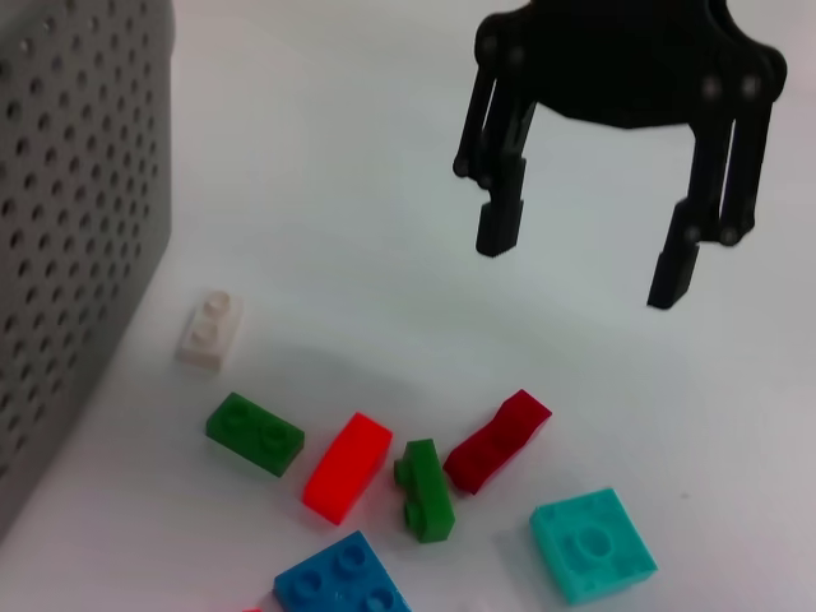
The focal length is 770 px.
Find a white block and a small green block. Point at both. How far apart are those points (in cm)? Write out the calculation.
White block: pixel (211, 330), depth ≈ 29.2 cm
Small green block: pixel (270, 443), depth ≈ 26.3 cm
Difference across the image ≈ 4.6 cm
Depth difference = 29.2 − 26.3 = 2.9 cm
Straight-line distance = √(difference across the image² + depth difference²) = √(4.6² + 2.9²) = 5.4 cm
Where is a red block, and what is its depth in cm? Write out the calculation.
Pixel: (488, 449)
Edges: (483, 428), (510, 456)
Span in the image = √((510 − 483)² + (456 − 428)²) = 39 px
Real span ≈ 1.4 cm
Depth = focal length × real span ÷ span in the image = 770 × 1.4 ÷ 39 = 27.6 cm
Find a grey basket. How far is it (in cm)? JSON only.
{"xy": [83, 63], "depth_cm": 19.7}
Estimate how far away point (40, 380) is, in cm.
22.0
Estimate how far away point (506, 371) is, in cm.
31.7
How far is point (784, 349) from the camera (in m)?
0.352
